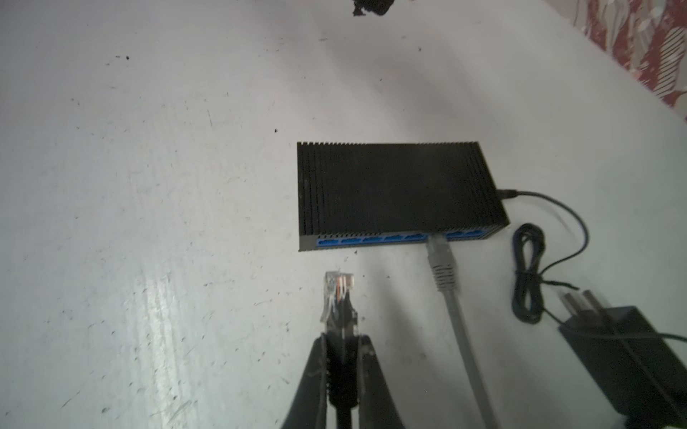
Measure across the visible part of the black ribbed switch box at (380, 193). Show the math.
True size ~ 13.6 cm
Endpoints: (298, 196), (496, 190)
Size in the image = sqrt((496 - 298)**2 + (196 - 190)**2) = 198 px
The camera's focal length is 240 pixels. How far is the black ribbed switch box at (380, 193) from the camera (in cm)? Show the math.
Distance = focal length * true size / size in the image = 240 * 13.6 / 198 = 16.5 cm
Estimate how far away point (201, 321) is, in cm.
14.1
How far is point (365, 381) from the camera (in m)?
0.070
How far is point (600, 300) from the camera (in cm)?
17.4
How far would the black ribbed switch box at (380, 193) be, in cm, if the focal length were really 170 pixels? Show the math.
Distance = focal length * true size / size in the image = 170 * 13.6 / 198 = 11.7 cm
